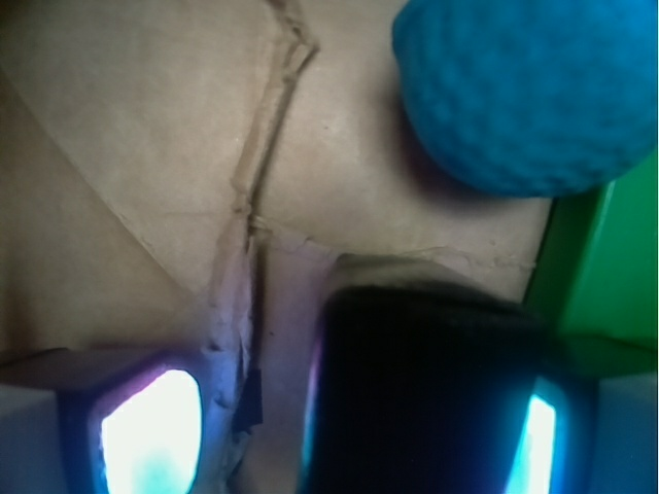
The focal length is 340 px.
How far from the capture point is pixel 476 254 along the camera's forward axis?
0.264 feet

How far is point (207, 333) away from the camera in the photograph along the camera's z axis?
82mm

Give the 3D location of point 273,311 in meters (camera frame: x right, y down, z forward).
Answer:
(-0.009, 0.014, 0.081)

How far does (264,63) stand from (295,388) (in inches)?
3.02

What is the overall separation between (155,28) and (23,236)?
0.202 feet

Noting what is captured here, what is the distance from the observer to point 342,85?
3.00 inches

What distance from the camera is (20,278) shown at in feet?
0.271

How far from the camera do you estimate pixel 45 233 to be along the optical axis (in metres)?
0.081

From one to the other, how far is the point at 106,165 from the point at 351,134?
5.9 centimetres

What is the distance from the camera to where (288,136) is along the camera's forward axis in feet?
0.256

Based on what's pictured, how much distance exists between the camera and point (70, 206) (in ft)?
0.265

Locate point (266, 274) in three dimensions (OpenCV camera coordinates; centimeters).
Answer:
(-1.1, 0.5, 8.1)

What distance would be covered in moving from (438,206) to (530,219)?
0.077 feet

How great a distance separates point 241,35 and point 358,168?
4.0 centimetres

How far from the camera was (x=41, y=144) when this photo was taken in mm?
79

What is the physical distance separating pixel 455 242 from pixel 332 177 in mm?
33

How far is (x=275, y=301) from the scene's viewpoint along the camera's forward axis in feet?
0.266

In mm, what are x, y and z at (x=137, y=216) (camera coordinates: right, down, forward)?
(-42, -9, 81)
